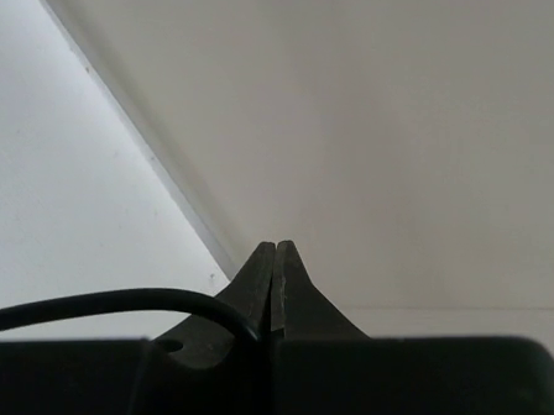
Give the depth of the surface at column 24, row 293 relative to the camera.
The range from the camera to the surface at column 24, row 293 is 458 millimeters.

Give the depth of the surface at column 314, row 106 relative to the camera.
The range from the camera to the surface at column 314, row 106 is 494 millimeters.

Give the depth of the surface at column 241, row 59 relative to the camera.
The range from the camera to the surface at column 241, row 59 is 483 millimeters.

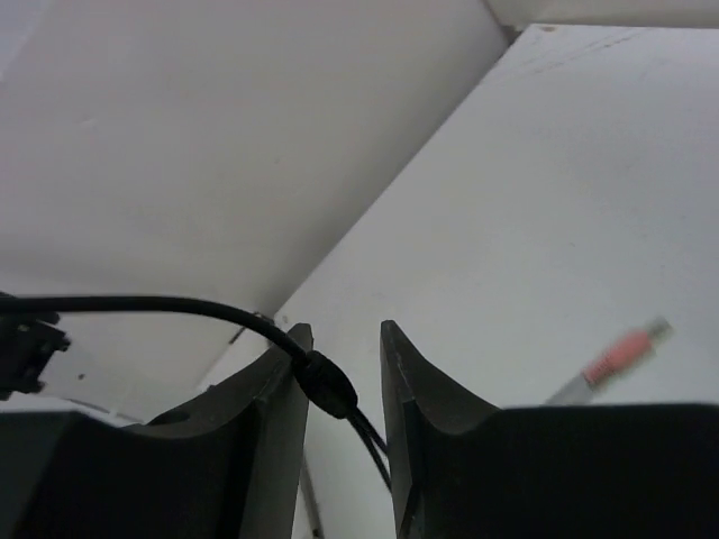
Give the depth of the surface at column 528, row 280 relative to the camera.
The range from the camera to the surface at column 528, row 280 is 484 millimeters.

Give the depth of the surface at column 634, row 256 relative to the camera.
The range from the camera to the surface at column 634, row 256 is 411 millimeters.

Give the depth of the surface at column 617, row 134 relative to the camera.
The range from the camera to the surface at column 617, row 134 is 498 millimeters.

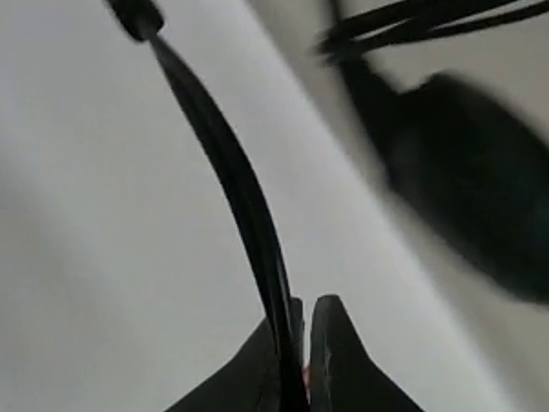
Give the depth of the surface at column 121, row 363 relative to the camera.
The range from the camera to the surface at column 121, row 363 is 530 millimeters.

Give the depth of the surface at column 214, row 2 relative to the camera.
The range from the camera to the surface at column 214, row 2 is 704 millimeters.

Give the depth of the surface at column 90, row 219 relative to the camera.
The range from the camera to the surface at column 90, row 219 is 560 millimeters.

